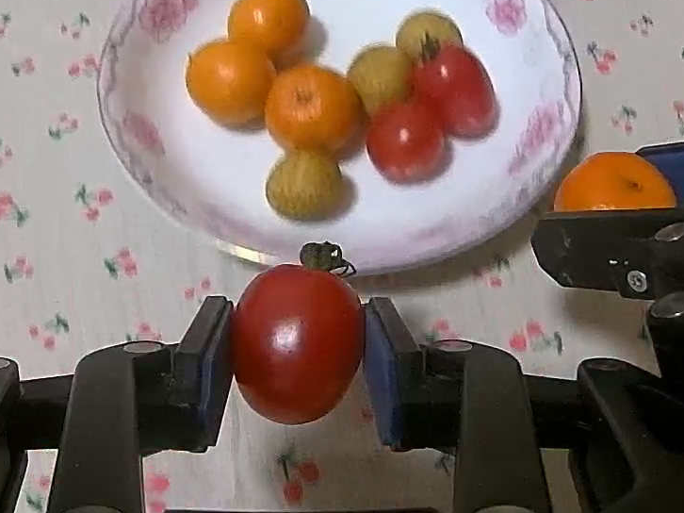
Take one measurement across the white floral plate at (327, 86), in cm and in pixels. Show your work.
True size ~ 18.3 cm
Opposite edges: (101, 61), (578, 115)
Size in pixels = sqrt((578 - 101)**2 + (115 - 61)**2) = 480 px
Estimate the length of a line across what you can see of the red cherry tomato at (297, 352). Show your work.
True size ~ 3.4 cm
Opposite edges: (297, 265), (297, 422)
Size in pixels = 422 - 265 = 157 px
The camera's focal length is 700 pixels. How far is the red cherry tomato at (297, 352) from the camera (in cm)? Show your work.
Distance = focal length * true size / size in pixels = 700 * 3.4 / 157 = 15.2 cm
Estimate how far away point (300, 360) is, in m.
0.139
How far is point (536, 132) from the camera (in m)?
0.253
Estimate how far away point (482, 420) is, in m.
0.083
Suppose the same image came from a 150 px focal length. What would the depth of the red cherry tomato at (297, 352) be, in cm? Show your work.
Distance = focal length * true size / size in pixels = 150 * 3.4 / 157 = 3.2 cm
